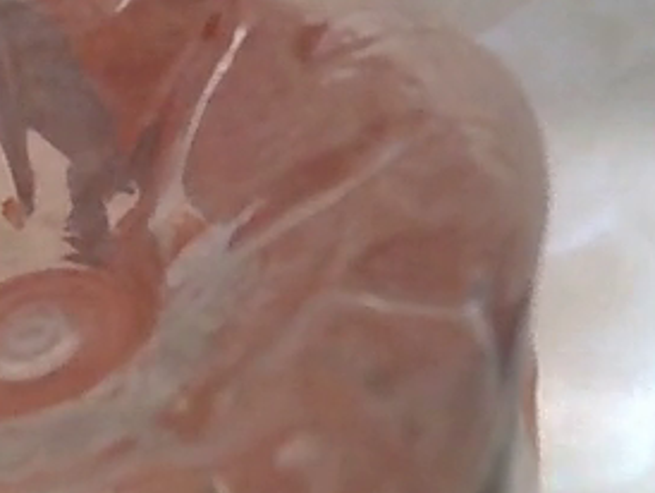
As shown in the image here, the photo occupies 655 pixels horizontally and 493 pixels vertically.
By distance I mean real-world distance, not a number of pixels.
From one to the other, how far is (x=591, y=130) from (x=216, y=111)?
6.3 cm

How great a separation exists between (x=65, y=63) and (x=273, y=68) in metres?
0.027

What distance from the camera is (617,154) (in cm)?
15.2

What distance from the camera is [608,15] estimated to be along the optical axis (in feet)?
0.467

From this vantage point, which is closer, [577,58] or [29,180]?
[29,180]

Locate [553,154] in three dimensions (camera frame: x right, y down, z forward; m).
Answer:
(0.033, -0.014, 0.149)

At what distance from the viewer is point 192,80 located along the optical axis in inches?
4.61

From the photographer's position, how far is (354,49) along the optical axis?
4.93 inches

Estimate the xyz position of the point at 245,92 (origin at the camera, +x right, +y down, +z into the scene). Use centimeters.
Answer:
(-1.0, -1.9, 11.7)

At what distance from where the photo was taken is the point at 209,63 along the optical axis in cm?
11.8

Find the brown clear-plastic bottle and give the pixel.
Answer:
[34,388]

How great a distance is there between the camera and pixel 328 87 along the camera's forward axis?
120 millimetres

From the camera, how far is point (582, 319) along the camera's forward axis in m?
0.162

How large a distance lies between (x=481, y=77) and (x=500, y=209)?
0.019 meters

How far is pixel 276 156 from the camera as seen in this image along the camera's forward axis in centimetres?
11.2

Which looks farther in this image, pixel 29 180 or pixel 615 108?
pixel 615 108
